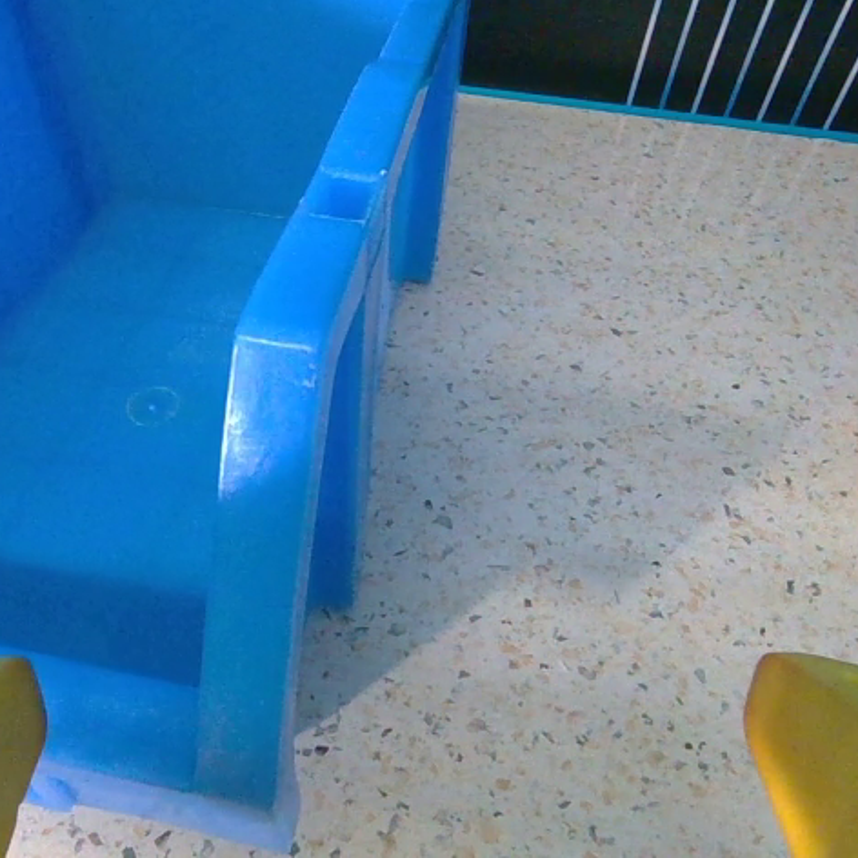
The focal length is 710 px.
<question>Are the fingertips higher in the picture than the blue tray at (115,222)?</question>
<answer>no</answer>
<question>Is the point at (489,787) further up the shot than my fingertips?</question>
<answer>no</answer>
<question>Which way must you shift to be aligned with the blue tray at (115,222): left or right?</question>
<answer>left</answer>
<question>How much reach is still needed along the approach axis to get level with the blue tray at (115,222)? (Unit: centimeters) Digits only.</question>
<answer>21.7</answer>
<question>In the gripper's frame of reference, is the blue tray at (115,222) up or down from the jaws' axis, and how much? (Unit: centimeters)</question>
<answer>2.2 up</answer>
